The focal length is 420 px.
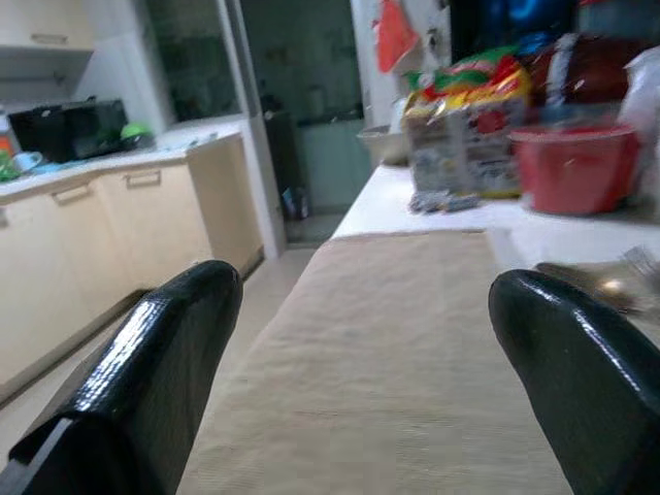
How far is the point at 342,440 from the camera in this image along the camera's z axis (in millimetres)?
195

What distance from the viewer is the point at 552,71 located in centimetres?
48.3

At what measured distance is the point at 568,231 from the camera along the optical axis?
0.39 m

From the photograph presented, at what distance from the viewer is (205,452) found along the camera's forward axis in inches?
7.90

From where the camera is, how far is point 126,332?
2.56 inches

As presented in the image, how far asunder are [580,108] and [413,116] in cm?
19.1

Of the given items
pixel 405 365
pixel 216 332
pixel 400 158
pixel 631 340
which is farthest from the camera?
pixel 400 158

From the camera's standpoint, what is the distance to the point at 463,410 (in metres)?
0.20

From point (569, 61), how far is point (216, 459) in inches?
21.01

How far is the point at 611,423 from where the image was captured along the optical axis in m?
0.06

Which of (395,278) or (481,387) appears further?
(395,278)

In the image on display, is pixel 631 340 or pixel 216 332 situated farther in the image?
pixel 216 332

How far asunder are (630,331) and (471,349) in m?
0.19

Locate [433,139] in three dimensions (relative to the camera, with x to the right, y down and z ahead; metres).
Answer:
(0.124, -0.135, 0.519)

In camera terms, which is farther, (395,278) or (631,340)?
(395,278)

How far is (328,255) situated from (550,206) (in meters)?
0.24

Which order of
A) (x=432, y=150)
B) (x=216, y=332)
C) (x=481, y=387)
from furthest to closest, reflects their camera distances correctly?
(x=432, y=150), (x=481, y=387), (x=216, y=332)

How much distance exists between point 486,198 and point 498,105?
111 millimetres

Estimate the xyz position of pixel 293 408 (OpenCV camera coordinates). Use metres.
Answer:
(-0.022, 0.087, 0.220)

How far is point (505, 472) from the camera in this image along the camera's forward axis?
0.17m

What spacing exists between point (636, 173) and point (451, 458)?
35.3 cm

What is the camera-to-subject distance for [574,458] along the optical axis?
0.07m

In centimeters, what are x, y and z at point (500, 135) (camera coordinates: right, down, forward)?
(19.3, -13.0, 48.0)
